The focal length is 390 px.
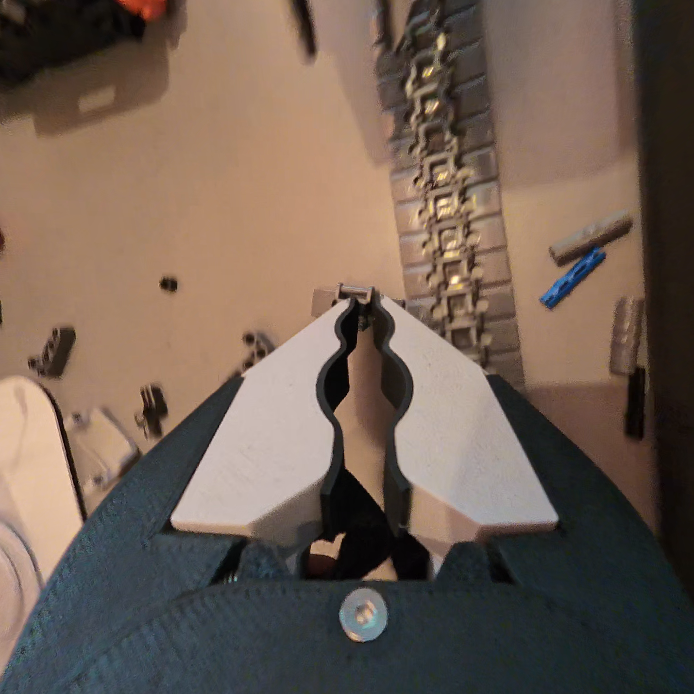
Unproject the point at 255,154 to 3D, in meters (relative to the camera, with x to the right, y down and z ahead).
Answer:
(-0.039, -0.084, 0.172)

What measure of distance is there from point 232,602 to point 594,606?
49 millimetres

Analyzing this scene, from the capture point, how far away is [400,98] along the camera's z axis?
147 millimetres

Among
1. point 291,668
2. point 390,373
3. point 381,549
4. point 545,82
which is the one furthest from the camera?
point 381,549

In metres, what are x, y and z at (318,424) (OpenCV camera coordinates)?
(-0.006, 0.016, 0.082)

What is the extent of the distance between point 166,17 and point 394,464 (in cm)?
22.6

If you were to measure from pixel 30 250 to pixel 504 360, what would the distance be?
25.7 centimetres

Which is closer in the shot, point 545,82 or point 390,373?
point 390,373

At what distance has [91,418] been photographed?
0.215m

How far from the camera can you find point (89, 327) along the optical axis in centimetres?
21.6

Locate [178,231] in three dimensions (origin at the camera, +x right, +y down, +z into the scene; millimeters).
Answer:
(-79, -55, 190)

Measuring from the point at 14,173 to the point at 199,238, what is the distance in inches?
5.22

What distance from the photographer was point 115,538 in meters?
0.064

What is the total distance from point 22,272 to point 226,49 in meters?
0.168

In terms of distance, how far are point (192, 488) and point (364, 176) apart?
0.428ft

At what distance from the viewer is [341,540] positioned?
168 millimetres

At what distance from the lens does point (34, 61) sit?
0.643 feet

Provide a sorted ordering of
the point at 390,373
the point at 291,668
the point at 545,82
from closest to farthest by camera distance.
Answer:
the point at 291,668 → the point at 390,373 → the point at 545,82

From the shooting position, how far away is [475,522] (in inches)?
2.46

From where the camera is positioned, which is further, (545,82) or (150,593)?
(545,82)

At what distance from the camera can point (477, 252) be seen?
14.1 centimetres

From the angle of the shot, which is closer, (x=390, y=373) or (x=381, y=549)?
(x=390, y=373)

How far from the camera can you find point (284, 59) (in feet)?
0.538
